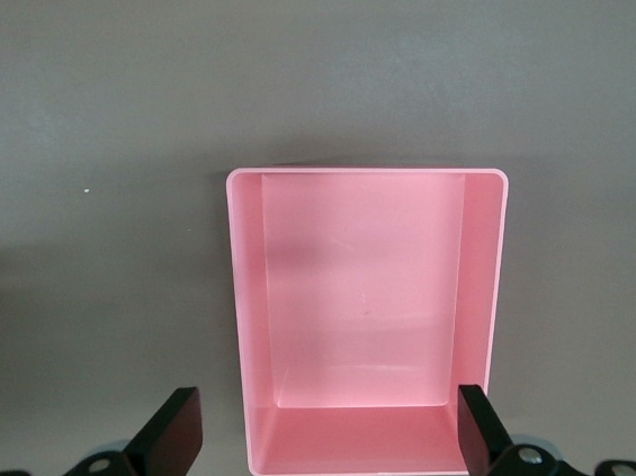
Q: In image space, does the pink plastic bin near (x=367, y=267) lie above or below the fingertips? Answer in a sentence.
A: The pink plastic bin near (x=367, y=267) appears above the fingertips in the photo.
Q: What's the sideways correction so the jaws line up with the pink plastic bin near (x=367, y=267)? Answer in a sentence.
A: The sideways correction needed to align the end effector with the pink plastic bin near (x=367, y=267) is 0.024 m to the right.
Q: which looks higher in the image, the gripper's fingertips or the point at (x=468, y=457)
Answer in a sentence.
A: The gripper's fingertips are higher in the image.
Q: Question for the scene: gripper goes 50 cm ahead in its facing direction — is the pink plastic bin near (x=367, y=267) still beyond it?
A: no
